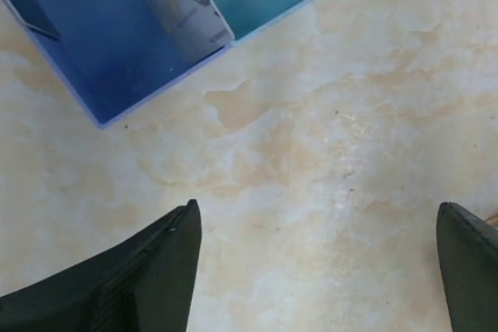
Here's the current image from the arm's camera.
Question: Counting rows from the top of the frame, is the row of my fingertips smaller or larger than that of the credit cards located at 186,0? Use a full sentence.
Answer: The row number is larger for the fingertips.

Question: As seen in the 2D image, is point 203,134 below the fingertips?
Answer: No.

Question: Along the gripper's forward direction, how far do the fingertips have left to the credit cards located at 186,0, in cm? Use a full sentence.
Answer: The approach depth from the fingertips to the credit cards located at 186,0 is about 13.2 centimeters.

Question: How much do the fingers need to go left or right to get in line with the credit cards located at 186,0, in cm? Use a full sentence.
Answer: The arm's lateral step to align the jaws with the credit cards located at 186,0 is 6.4 centimeters to the left.

